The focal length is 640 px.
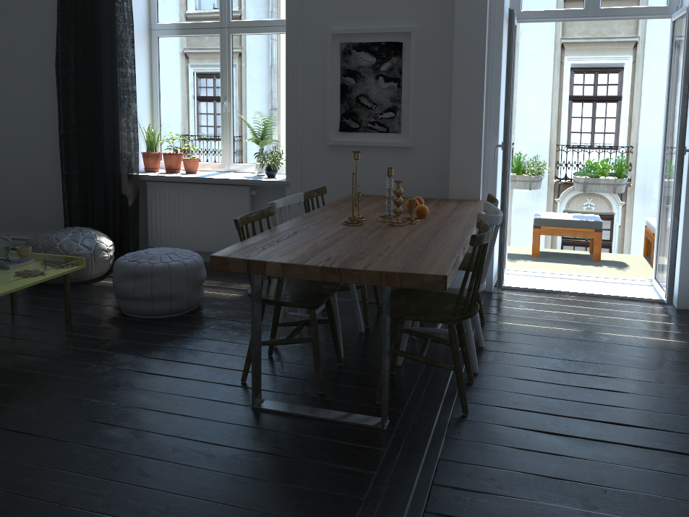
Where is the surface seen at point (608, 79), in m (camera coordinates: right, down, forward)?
(5.03, -3.41, 11.89)

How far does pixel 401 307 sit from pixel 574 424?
0.89m

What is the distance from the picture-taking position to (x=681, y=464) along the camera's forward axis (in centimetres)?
257

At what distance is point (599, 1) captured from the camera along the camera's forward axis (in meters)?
4.63

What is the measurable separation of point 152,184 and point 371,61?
223 cm

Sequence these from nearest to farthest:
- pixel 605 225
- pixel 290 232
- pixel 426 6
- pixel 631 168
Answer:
pixel 290 232, pixel 426 6, pixel 631 168, pixel 605 225

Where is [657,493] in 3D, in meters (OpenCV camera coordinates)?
(1.11, 0.83, 2.38)

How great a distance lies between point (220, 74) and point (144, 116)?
83 centimetres

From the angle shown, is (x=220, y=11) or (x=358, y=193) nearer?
(x=358, y=193)

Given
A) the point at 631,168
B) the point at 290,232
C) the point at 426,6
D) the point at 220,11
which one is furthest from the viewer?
the point at 631,168

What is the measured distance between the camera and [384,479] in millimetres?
2433

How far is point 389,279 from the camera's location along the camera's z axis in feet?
8.32

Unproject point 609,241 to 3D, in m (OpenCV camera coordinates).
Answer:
(5.18, -0.34, 12.56)

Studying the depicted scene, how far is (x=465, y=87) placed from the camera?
14.5 feet

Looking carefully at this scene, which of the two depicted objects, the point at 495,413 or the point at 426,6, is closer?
the point at 495,413

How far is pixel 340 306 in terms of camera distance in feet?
14.6

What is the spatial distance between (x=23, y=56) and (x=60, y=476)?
15.0 ft

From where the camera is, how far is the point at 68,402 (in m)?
2.99

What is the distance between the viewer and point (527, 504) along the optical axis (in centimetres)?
230

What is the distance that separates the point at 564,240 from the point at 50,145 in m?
9.96

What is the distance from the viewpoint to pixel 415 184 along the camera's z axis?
16.0 feet

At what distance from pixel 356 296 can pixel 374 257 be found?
1134 millimetres

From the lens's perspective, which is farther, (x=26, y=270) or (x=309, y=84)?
(x=26, y=270)
